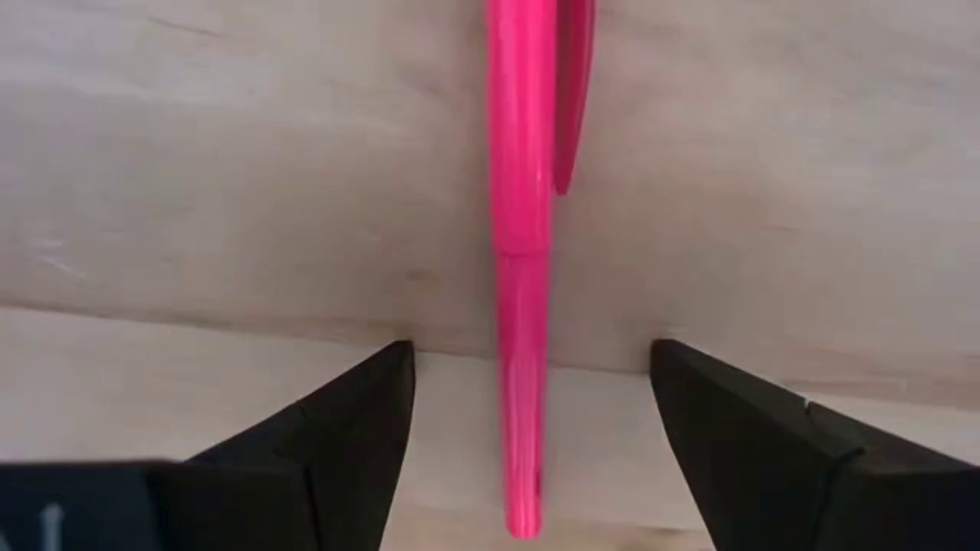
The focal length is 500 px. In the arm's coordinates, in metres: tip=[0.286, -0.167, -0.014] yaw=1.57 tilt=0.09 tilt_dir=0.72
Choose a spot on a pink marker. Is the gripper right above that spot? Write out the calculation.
Pink marker: pixel (521, 276)
Spot straight below the gripper: (540, 366)
Offset right in the image: about -0.005 m
Offset up in the image: about 0.024 m
Image right, in the arm's axes = (cos(yaw), sin(yaw)) = (cos(1.57), sin(1.57)) = (0.001, 1.000)
Image up, in the arm's axes = (-sin(yaw), cos(yaw)) = (-1.000, 0.001)
Move = offset right * image right + offset up * image up = -0.005 * (0.001, 1.000) + 0.024 * (-1.000, 0.001) = (-0.024, -0.005) m
New position = tip + move = (0.286, -0.167) + (-0.024, -0.005) = (0.262, -0.172) m
Distance to move = sqrt((-0.024)^2 + (-0.005)^2) = 0.025 m
Lined up (within 0.02 m)? 0.025 >= 0.02, so no
